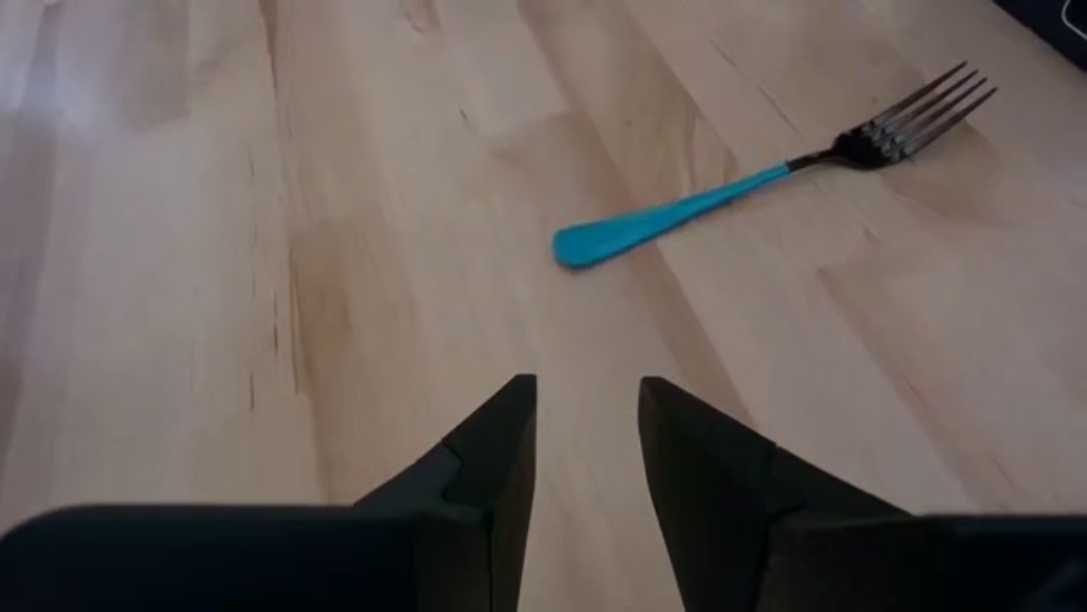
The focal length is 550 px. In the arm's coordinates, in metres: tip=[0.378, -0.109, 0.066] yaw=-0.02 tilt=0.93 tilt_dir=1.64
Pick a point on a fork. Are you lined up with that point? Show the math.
Fork: pixel (889, 138)
Where the gripper would land if lowered vertically: (610, 498)
Offset right in the picture ≈ 0.120 m
Offset up in the picture ≈ 0.131 m
Picture right, in the arm's axes = (cos(yaw), sin(yaw)) = (cos(-0.02), sin(-0.02)) = (1.000, -0.020)
Picture up, in the arm's axes = (-sin(yaw), cos(yaw)) = (0.020, 1.000)
Move = offset right × picture right + offset up × picture up = 0.120 × (1.000, -0.020) + 0.131 × (0.020, 1.000) = (0.123, 0.129) m
New position = tip + move = (0.378, -0.109) + (0.123, 0.129) = (0.501, 0.020) m
Length of the move = √(0.123² + 0.129²) = 0.178 m
Lined up (within 0.02 m)? 0.178 ≥ 0.02, so no
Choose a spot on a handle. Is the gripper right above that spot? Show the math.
Handle: pixel (590, 243)
Where the gripper would land if lowered vertically: (610, 498)
Offset right in the picture ≈ -0.001 m
Offset up in the picture ≈ 0.092 m
Picture right, in the arm's axes = (cos(yaw), sin(yaw)) = (cos(-0.02), sin(-0.02)) = (1.000, -0.020)
Picture up, in the arm's axes = (-sin(yaw), cos(yaw)) = (0.020, 1.000)
Move = offset right × picture right + offset up × picture up = -0.001 × (1.000, -0.020) + 0.092 × (0.020, 1.000) = (0.001, 0.092) m
New position = tip + move = (0.378, -0.109) + (0.001, 0.092) = (0.379, -0.017) m
Length of the move = √(0.001² + 0.092²) = 0.092 m
Lined up (within 0.02 m)? 0.092 ≥ 0.02, so no
